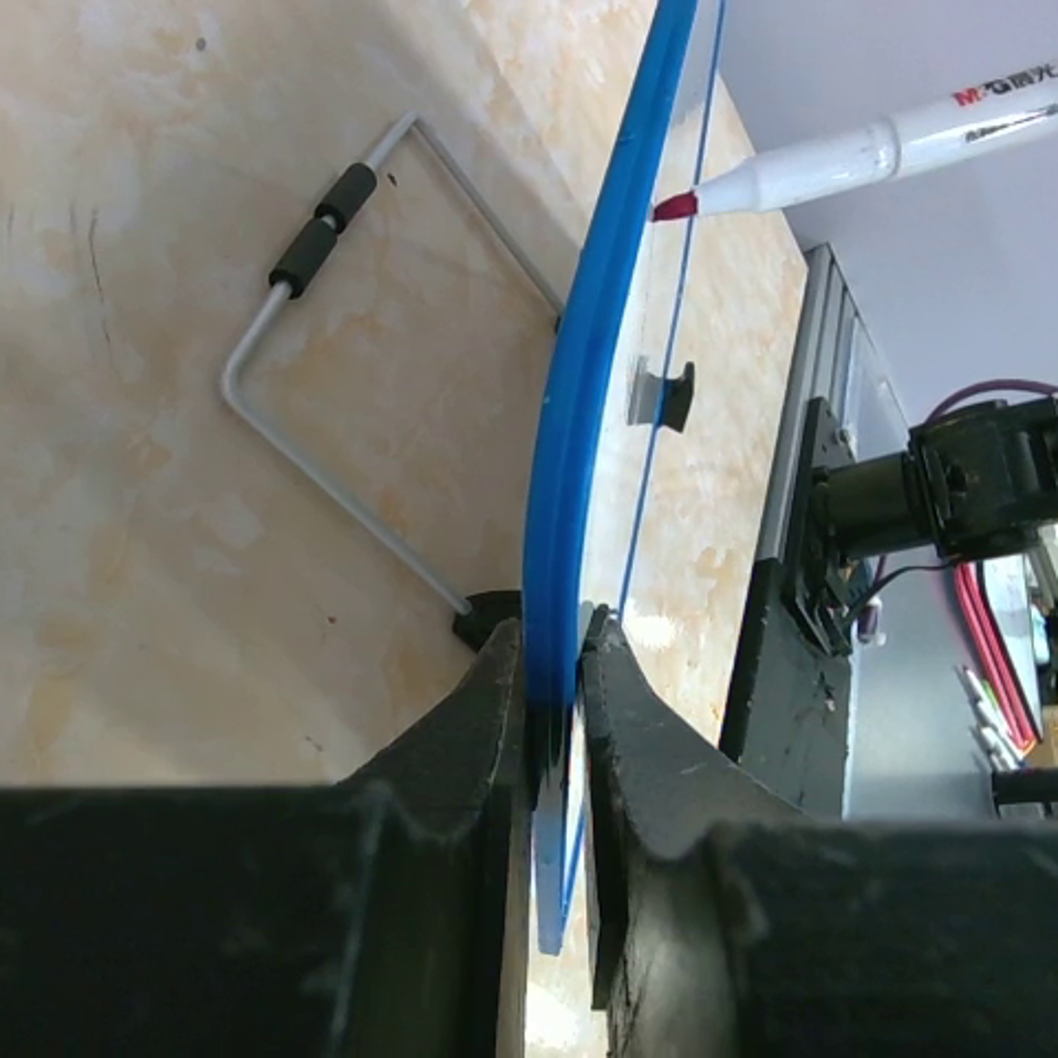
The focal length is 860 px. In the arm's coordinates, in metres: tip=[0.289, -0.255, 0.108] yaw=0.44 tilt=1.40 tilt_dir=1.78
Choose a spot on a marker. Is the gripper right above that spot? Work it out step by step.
Marker: at (1041, 100)
Going straight down, the gripper lands at: (242, 712)
Offset right in the image: about 0.000 m
Offset up in the image: about 0.064 m
Image right, in the arm's axes = (cos(yaw), sin(yaw)) = (cos(0.44), sin(0.44)) = (0.905, 0.426)
Image up, in the arm's axes = (-sin(yaw), cos(yaw)) = (-0.426, 0.905)
Move = offset right * image right + offset up * image up = 0.000 * (0.905, 0.426) + 0.064 * (-0.426, 0.905) = (-0.027, 0.058) m
New position = tip + move = (0.289, -0.255) + (-0.027, 0.058) = (0.262, -0.197) m
Length of the move = sqrt((-0.027)^2 + 0.058^2) = 0.064 m
Lined up (within 0.02 m)? 0.064 >= 0.02, so no
